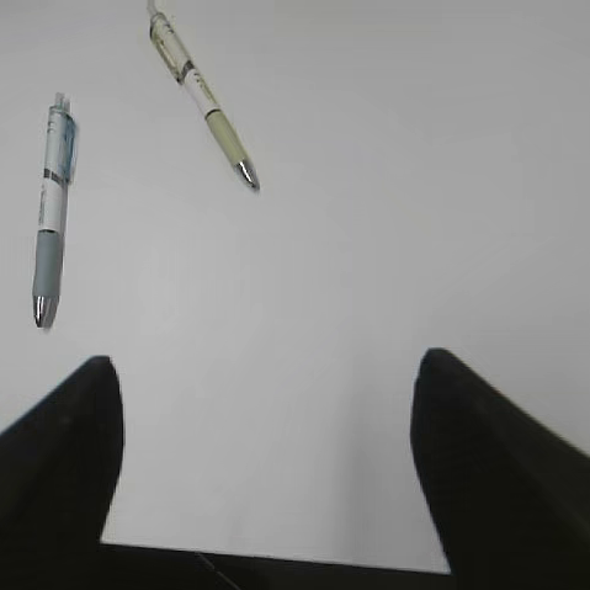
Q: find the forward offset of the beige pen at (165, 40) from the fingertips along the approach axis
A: 0.310 metres ahead.
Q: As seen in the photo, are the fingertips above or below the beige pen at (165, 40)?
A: In the photo, the fingertips are below the beige pen at (165, 40).
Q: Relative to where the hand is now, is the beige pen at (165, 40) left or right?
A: For the beige pen at (165, 40), it's left.
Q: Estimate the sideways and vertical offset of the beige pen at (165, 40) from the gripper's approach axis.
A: It's 0.059 metres left and 0.049 metres up.
